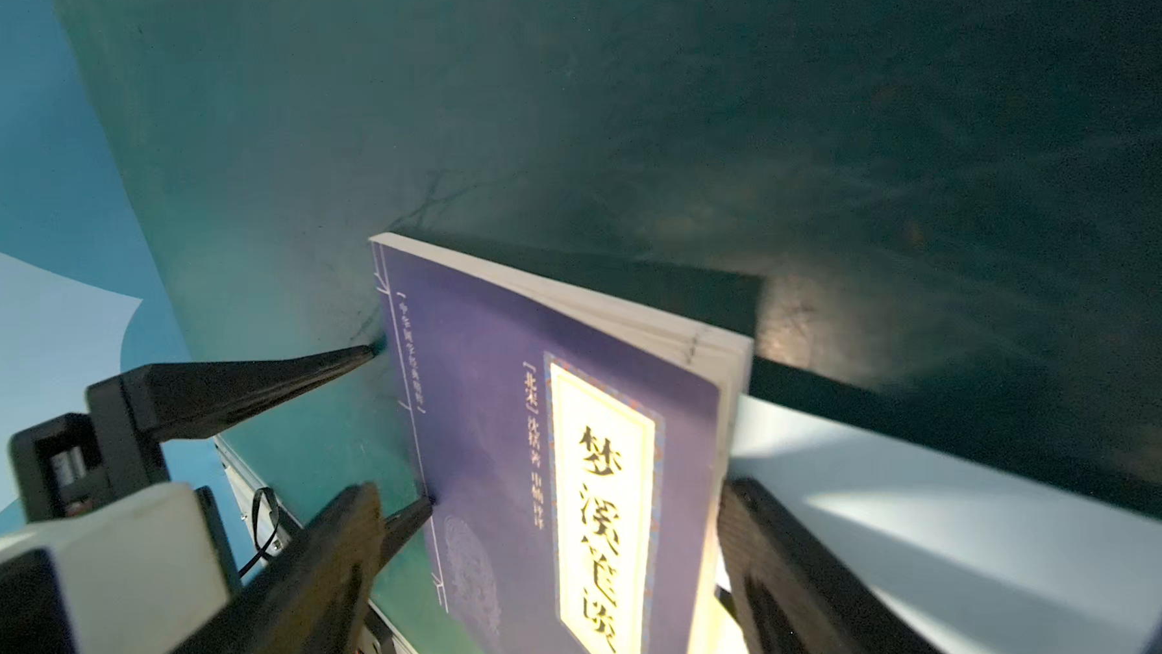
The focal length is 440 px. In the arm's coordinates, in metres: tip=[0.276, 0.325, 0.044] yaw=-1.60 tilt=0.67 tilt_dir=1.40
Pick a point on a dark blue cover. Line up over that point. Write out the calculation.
Dark blue cover: at (480, 329)
Spot straight below the gripper: (595, 457)
Offset right in the image ≈ -0.043 m
Offset up in the image ≈ 0.020 m
Image right, in the arm's axes = (cos(yaw), sin(yaw)) = (cos(-1.60), sin(-1.60)) = (-0.029, -1.000)
Image up, in the arm's axes = (-sin(yaw), cos(yaw)) = (1.000, -0.029)
Move = offset right * image right + offset up * image up = -0.043 * (-0.029, -1.000) + 0.020 * (1.000, -0.029) = (0.021, 0.042) m
Goal = tip + move = (0.276, 0.325) + (0.021, 0.042) = (0.297, 0.367) m
Length of the move = sqrt(0.021^2 + 0.042^2) = 0.047 m
Lined up before moving (within 0.02 m)? 0.047 >= 0.02, so no
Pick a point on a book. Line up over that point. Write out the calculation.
Book: at (567, 391)
Spot straight below the gripper: (595, 457)
Offset right in the image ≈ -0.009 m
Offset up in the image ≈ 0.015 m
Image right, in the arm's axes = (cos(yaw), sin(yaw)) = (cos(-1.60), sin(-1.60)) = (-0.029, -1.000)
Image up, in the arm's axes = (-sin(yaw), cos(yaw)) = (1.000, -0.029)
Move = offset right * image right + offset up * image up = -0.009 * (-0.029, -1.000) + 0.015 * (1.000, -0.029) = (0.015, 0.009) m
Goal = tip + move = (0.276, 0.325) + (0.015, 0.009) = (0.291, 0.334) m
Length of the move = sqrt(0.015^2 + 0.009^2) = 0.017 m
Lined up before moving (within 0.02 m)? 0.017 < 0.02, so yes
